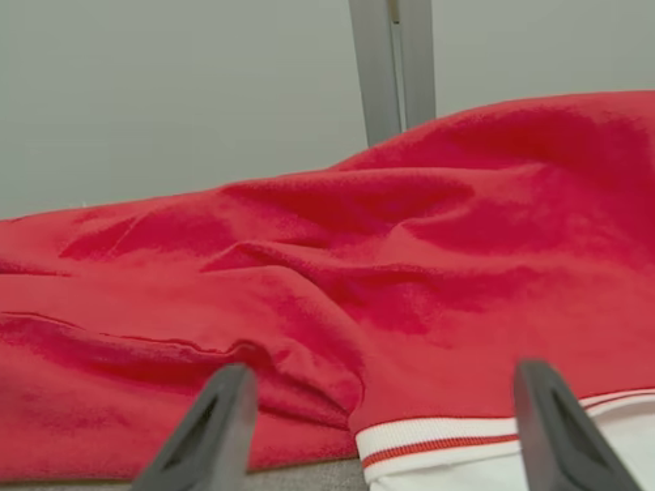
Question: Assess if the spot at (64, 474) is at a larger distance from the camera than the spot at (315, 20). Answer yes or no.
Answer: no

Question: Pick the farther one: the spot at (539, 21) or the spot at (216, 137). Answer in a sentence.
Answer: The spot at (216, 137) is further away.

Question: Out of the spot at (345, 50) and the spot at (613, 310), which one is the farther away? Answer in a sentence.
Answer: My answer is the spot at (345, 50).

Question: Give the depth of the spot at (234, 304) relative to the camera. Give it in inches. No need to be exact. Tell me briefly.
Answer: About 10 in from the camera.

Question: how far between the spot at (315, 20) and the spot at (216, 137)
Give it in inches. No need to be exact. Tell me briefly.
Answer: Just about 7 in.

